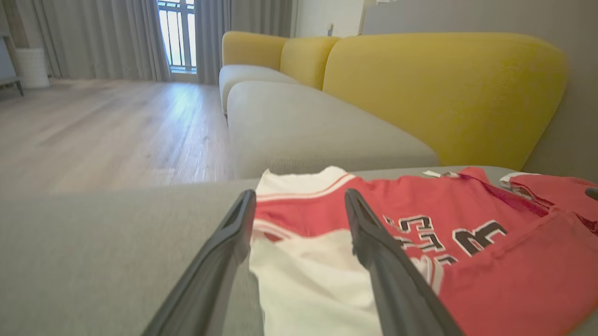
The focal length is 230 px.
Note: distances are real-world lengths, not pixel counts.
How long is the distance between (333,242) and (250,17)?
3.593m

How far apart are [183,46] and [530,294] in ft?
12.680

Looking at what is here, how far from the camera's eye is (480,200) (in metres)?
0.301

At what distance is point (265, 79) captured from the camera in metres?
1.472

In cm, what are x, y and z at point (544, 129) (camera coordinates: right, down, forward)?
(75.3, -15.0, 66.0)

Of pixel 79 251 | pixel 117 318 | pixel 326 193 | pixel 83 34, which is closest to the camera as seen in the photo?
pixel 117 318

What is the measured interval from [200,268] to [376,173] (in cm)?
39.1

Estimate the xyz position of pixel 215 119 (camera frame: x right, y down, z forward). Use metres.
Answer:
(-0.663, -0.468, 1.809)

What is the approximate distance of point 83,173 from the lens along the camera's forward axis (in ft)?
3.095

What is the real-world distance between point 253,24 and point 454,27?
9.229 feet

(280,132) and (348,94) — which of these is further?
(348,94)

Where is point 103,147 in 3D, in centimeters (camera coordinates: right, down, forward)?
(-103.6, -16.2, 117.2)

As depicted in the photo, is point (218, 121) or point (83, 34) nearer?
point (218, 121)

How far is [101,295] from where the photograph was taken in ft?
0.503

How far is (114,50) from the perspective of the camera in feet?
8.924

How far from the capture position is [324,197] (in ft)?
0.933

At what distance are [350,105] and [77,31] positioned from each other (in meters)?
3.502

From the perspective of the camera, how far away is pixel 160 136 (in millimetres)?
1387

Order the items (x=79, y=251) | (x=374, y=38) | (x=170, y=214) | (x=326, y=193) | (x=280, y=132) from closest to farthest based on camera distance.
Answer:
(x=79, y=251) < (x=170, y=214) < (x=326, y=193) < (x=280, y=132) < (x=374, y=38)

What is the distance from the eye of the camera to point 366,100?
42.11 inches

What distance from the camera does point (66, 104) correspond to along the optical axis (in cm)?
173.0

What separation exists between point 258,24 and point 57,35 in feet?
7.813

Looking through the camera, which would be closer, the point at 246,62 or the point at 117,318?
the point at 117,318
